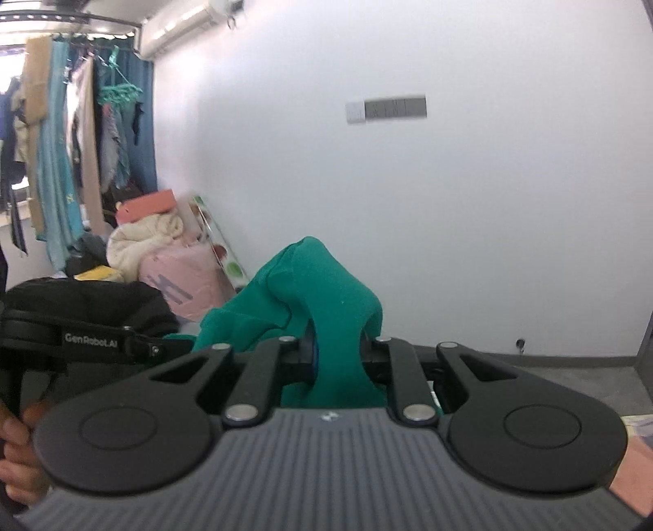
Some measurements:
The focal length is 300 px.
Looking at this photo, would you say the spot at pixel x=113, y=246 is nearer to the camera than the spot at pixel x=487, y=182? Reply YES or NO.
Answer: NO
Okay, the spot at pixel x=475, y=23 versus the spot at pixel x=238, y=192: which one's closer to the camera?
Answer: the spot at pixel x=475, y=23
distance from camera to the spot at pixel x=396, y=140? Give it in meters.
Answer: 1.20 metres
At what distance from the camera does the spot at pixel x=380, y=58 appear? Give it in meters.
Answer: 1.10 metres
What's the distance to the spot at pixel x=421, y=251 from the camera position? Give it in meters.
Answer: 1.30 metres
